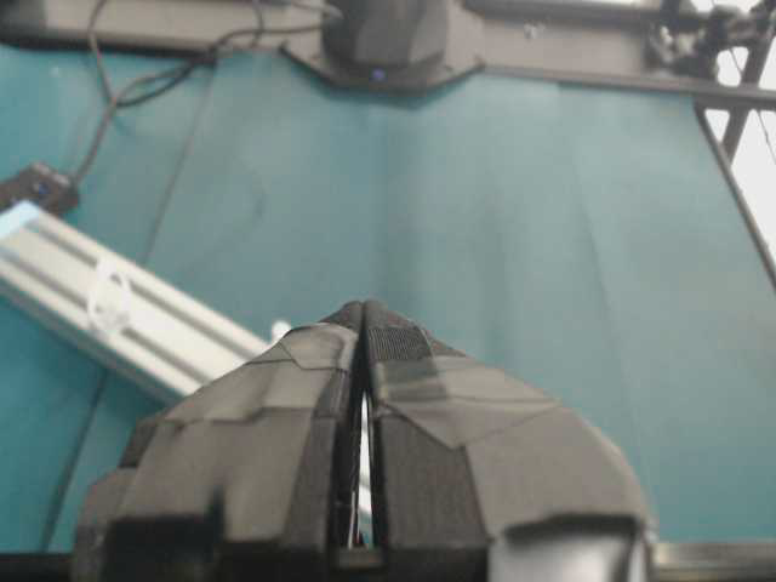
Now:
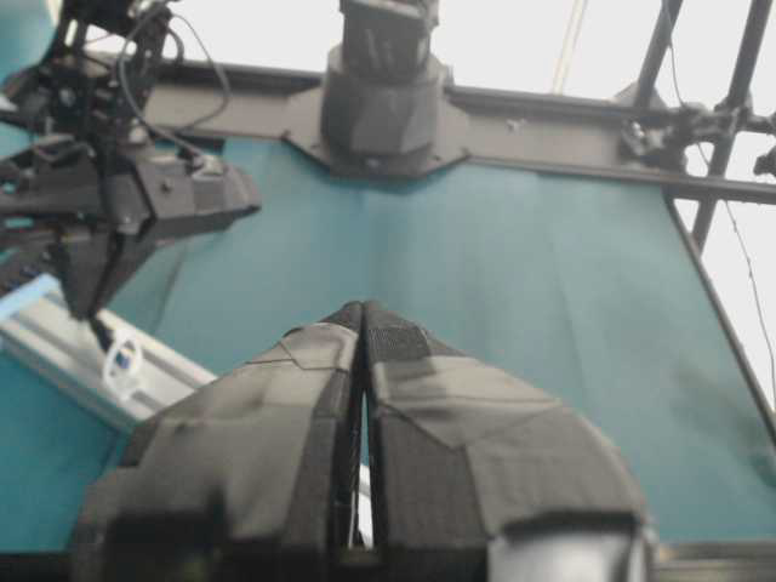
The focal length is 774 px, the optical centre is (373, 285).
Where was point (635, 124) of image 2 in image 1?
[663, 28]
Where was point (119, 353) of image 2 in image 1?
[105, 287]
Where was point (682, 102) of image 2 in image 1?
[714, 4]
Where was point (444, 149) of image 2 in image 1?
[456, 58]
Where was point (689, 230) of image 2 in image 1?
[720, 144]
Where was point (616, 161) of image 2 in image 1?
[642, 70]
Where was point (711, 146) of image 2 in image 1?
[745, 51]
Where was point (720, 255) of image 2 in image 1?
[755, 170]
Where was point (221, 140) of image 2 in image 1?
[213, 53]
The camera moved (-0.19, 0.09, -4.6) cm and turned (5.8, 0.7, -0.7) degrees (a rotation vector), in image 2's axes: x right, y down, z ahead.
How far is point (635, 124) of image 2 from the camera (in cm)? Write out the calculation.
Match in image 1: (663, 28)
Lens distortion: small
Corrected for the turn = (663, 28) rotated by (-5.8, -0.7, 0.7) degrees = (647, 117)
Shift in x = 647 - 635 = 12 px
Pixels from centre = 647 - 373 = 274 px
Depth = (focal length * move right - pixels from centre * move ahead) / shift = (774 * (-0.19) - 274 * (-4.6)) / 12 = (-147.06 - (-1260.4)) / 12 = 1113.34 / 12 = 92.8 cm
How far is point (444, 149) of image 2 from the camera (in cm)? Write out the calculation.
Match in image 1: (456, 58)
Lens distortion: small
Corrected for the turn = (456, 58) rotated by (-5.8, -0.7, 0.7) degrees = (447, 142)
Shift in y = 142 - 149 = -7 px, too small to triangulate
Depth ≈ 82.2 cm
